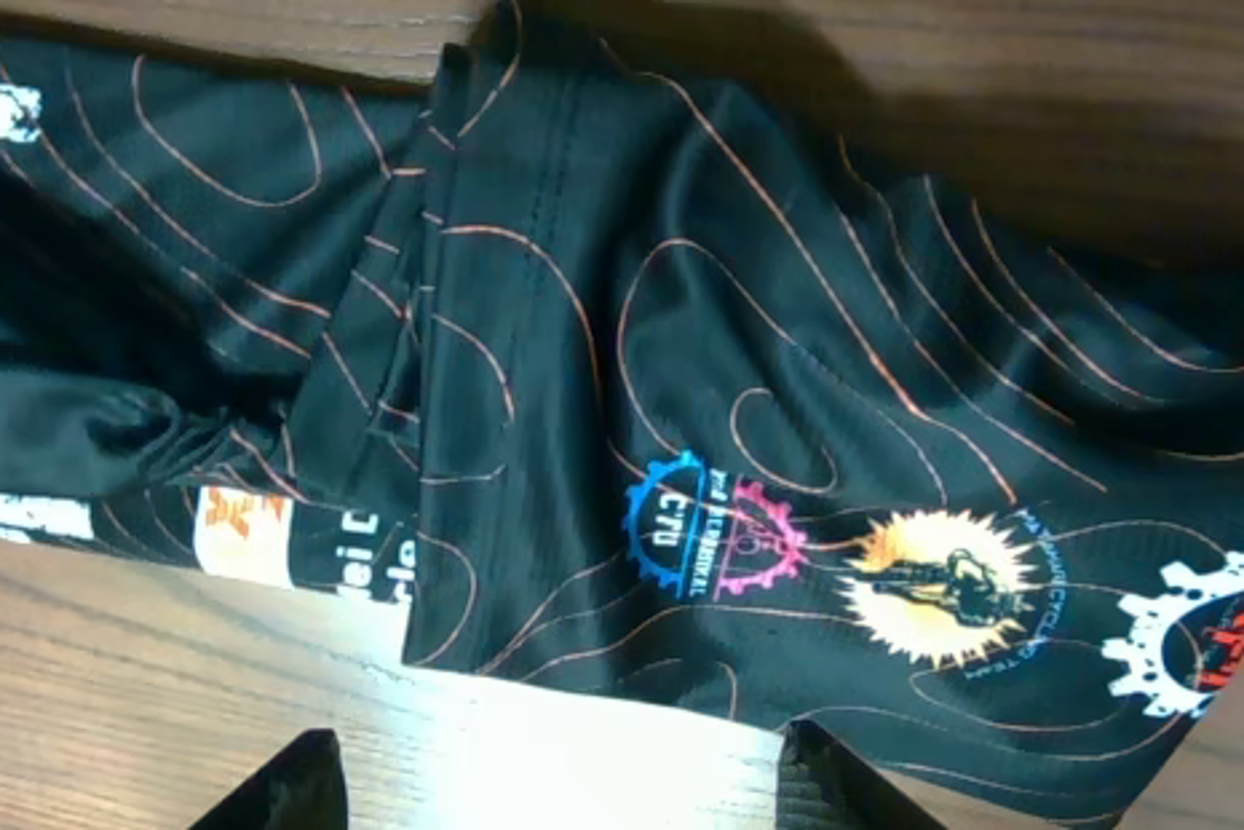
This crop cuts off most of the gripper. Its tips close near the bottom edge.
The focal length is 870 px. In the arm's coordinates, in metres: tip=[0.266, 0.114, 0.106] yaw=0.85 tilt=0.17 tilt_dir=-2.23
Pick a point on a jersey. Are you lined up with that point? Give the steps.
Jersey: pixel (833, 376)
Spot straight below the gripper: (630, 477)
Error right in the picture ≈ 0.035 m
Error up in the picture ≈ 0.024 m
Picture right, in the arm's axes = (cos(yaw), sin(yaw)) = (cos(0.85), sin(0.85)) = (0.660, 0.751)
Picture up, in the arm's axes = (-sin(yaw), cos(yaw)) = (-0.751, 0.660)
Move = error right · picture right + error up · picture up = 0.035 · (0.660, 0.751) + 0.024 · (-0.751, 0.660) = (0.005, 0.042) m
New position = tip + move = (0.266, 0.114) + (0.005, 0.042) = (0.271, 0.156) m
Distance to move = √(0.005² + 0.042²) = 0.042 m
Lined up (within 0.02 m)? 0.042 ≥ 0.02, so no
